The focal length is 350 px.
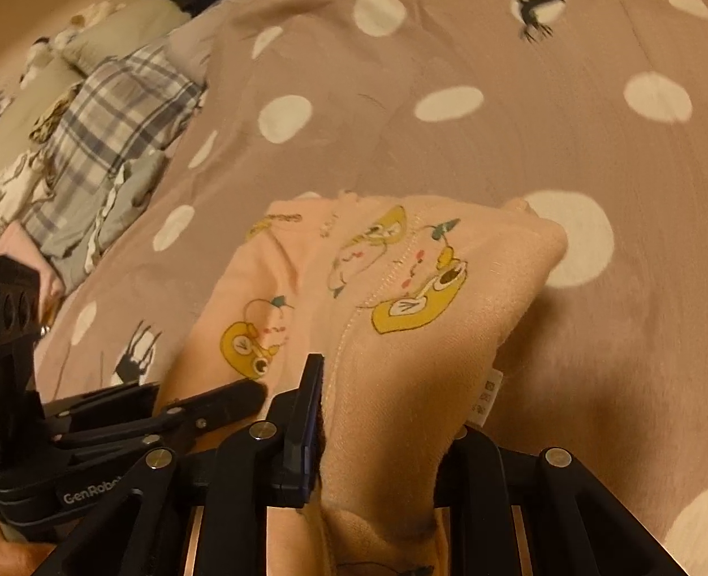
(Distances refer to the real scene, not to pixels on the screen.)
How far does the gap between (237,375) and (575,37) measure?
0.410 m

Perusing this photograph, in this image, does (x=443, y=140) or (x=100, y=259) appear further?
(x=100, y=259)

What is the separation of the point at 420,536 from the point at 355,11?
1.613ft

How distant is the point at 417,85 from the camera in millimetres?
320

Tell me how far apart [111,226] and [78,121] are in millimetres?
342

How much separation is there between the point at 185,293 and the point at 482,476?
0.930 ft

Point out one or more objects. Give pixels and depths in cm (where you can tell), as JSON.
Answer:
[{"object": "plaid pillow", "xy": [122, 114], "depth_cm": 57.6}, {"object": "garment", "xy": [406, 274]}]

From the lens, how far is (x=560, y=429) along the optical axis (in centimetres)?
11.4

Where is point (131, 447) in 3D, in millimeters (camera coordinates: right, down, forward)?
(-72, 52, 87)

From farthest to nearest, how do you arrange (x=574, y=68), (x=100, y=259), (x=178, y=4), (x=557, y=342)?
(x=178, y=4)
(x=100, y=259)
(x=574, y=68)
(x=557, y=342)

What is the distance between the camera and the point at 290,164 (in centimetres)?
33.2

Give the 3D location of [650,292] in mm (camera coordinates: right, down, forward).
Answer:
(138, 3, 119)

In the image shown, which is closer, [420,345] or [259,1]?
[420,345]

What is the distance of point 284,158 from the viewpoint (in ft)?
1.136

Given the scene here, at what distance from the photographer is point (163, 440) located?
0.097m

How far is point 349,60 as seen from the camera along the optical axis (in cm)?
36.0

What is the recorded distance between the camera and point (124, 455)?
8.5 cm

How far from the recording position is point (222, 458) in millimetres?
69
